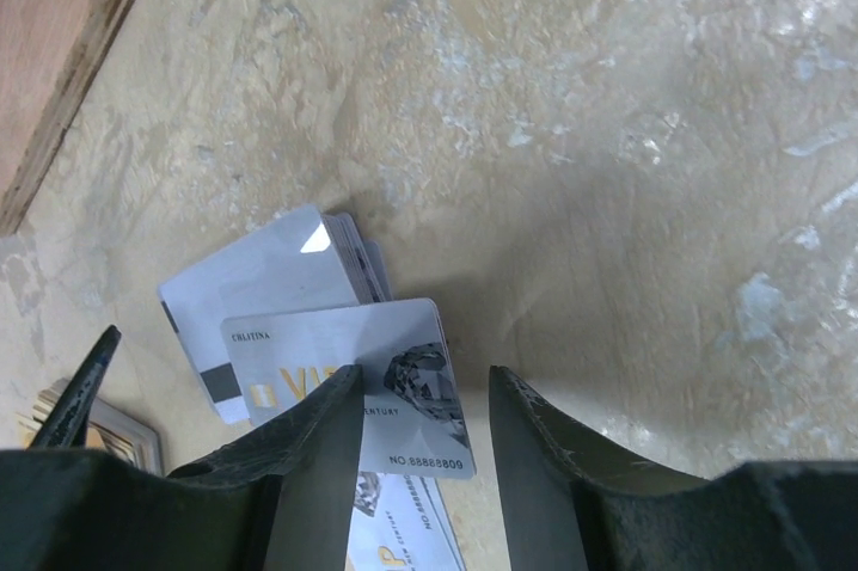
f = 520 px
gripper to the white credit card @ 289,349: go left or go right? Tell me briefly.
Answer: Left, that's it.
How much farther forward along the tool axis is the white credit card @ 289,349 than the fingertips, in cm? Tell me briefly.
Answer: I'd say 1.6 centimetres.
